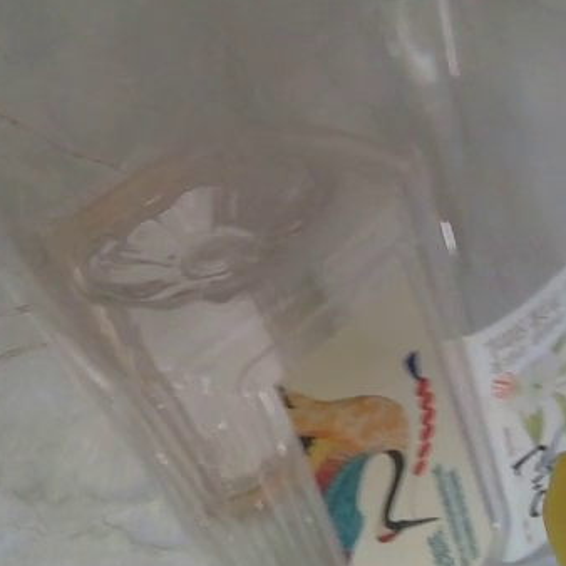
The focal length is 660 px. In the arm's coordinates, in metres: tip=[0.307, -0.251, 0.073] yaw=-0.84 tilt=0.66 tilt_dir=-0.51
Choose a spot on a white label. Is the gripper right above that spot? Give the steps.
White label: pixel (558, 369)
Spot straight below the gripper: (62, 360)
Offset right in the picture: about 0.091 m
Offset up in the picture: about -0.008 m
Picture right, in the arm's axes = (cos(yaw), sin(yaw)) = (cos(-0.84), sin(-0.84)) = (0.667, -0.745)
Picture up, in the arm's axes = (-sin(yaw), cos(yaw)) = (0.745, 0.667)
Move = offset right * picture right + offset up * picture up = 0.091 * (0.667, -0.745) + (-0.008) * (0.745, 0.667) = (0.055, -0.073) m
New position = tip + move = (0.307, -0.251) + (0.055, -0.073) = (0.362, -0.324) m
Distance to move = sqrt(0.055^2 + (-0.073)^2) = 0.091 m
Lined up (within 0.02 m)? 0.091 >= 0.02, so no
